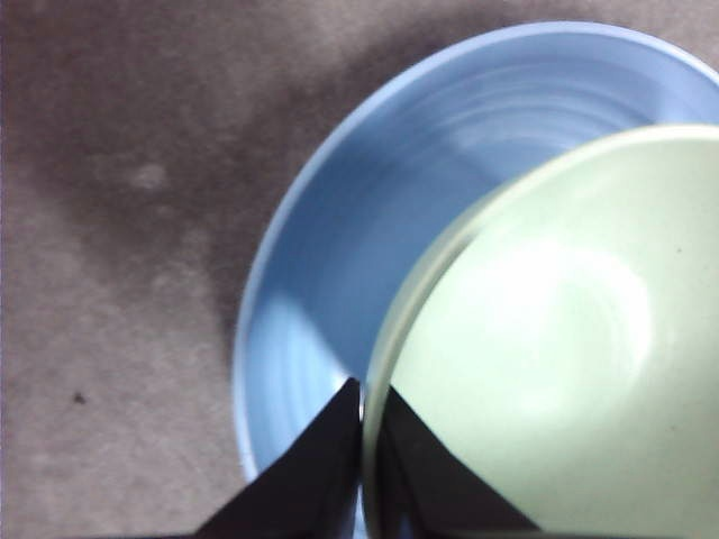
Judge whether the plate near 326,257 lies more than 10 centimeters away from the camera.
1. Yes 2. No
1.
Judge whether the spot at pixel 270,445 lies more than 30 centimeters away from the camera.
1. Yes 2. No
2.
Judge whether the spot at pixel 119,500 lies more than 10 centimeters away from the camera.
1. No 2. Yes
2.
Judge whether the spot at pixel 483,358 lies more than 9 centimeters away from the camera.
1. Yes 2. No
1.
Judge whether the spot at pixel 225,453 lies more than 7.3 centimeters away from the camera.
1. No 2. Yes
2.
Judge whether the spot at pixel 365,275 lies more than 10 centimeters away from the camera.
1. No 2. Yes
2.
